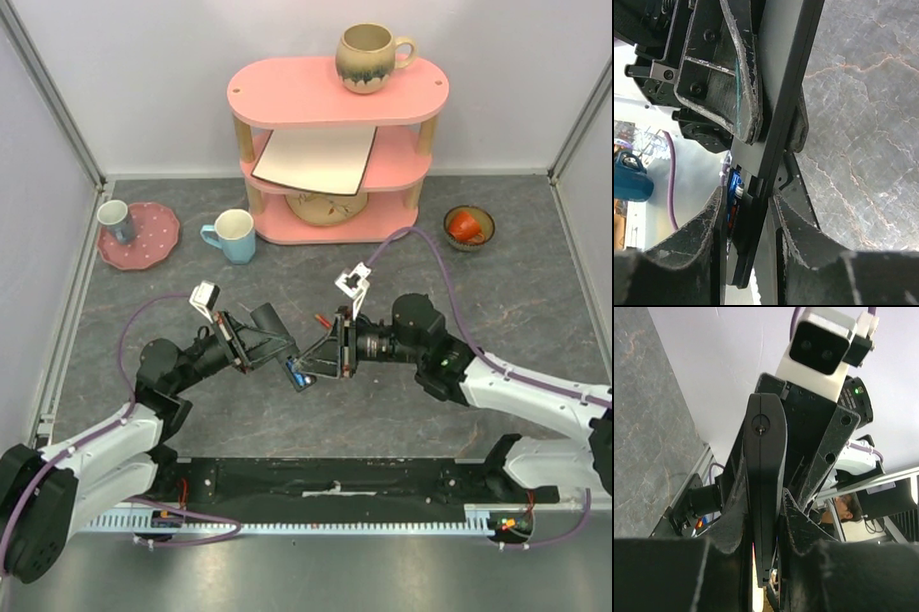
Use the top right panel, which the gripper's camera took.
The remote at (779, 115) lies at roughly 0.119 m from the camera.
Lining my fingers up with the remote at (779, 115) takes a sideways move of 0.013 m to the right.
